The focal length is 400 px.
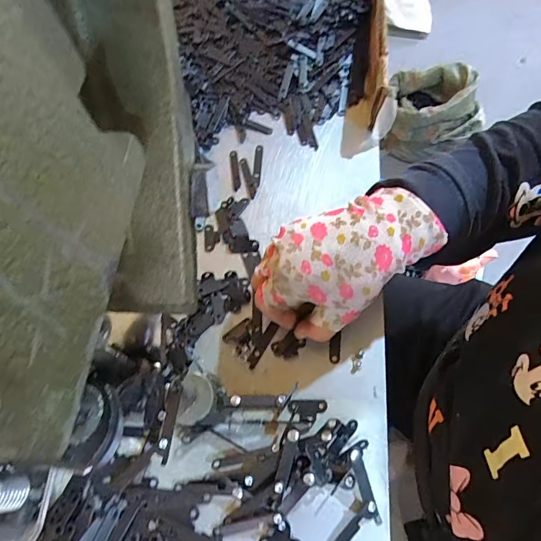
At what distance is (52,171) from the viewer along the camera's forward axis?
8.9 cm

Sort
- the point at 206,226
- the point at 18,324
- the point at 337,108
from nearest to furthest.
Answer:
the point at 18,324, the point at 206,226, the point at 337,108

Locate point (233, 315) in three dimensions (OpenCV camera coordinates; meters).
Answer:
(-0.033, 0.040, 0.350)

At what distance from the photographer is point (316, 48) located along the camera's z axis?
18.66 inches

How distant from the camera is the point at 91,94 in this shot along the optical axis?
0.478 feet

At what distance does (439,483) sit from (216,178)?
367 millimetres

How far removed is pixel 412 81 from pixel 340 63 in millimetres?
983

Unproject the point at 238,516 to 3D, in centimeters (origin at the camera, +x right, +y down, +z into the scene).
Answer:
(-2.3, 17.3, 27.9)

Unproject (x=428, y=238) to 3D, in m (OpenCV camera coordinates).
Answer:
(0.109, -0.022, 0.274)

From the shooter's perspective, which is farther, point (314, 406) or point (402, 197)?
point (314, 406)

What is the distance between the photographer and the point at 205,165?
417mm

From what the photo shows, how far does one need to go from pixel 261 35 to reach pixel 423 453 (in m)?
0.519

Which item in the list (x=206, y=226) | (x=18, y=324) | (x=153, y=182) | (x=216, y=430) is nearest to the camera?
(x=18, y=324)

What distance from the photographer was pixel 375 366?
0.321 m

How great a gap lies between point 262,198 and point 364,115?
0.157 meters

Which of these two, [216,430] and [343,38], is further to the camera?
[343,38]

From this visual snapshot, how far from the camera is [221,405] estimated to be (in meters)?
0.316

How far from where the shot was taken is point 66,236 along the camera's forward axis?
0.307 feet

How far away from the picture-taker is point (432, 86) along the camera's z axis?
130.0 centimetres

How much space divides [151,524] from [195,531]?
32 millimetres

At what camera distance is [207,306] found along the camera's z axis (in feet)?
1.157

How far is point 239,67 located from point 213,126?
8.5 cm
